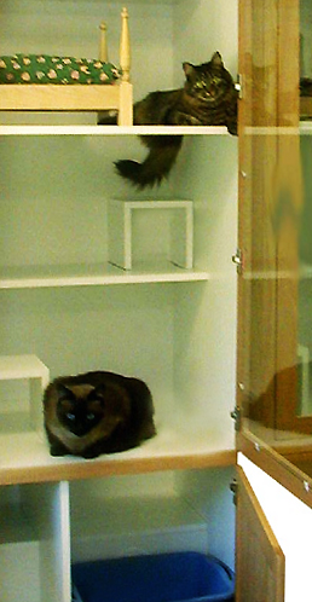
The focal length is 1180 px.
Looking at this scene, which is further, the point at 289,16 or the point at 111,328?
the point at 111,328

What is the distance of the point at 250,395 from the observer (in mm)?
3211

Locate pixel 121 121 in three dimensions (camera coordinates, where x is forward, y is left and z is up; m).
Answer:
(3.18, 0.09, 0.49)

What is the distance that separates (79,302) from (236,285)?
0.52 metres

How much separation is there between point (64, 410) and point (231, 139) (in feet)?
2.89

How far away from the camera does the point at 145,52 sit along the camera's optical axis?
3.50m

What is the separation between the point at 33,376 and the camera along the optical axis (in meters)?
3.28

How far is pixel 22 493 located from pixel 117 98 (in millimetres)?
1204

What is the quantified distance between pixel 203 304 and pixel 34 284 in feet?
1.84

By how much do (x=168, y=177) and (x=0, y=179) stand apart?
1.67ft

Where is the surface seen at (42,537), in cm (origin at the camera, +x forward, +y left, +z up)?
(339, 32, -68)

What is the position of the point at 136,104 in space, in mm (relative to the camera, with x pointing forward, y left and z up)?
(3343, 57, 562)

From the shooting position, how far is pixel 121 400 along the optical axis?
3.30 m

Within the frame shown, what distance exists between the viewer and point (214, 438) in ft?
11.1

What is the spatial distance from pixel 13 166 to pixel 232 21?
763 mm

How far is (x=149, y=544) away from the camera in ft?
12.0

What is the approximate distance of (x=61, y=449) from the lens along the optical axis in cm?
320

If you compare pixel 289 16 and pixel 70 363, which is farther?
pixel 70 363

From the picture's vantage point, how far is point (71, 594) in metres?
3.38

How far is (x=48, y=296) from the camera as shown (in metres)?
3.50
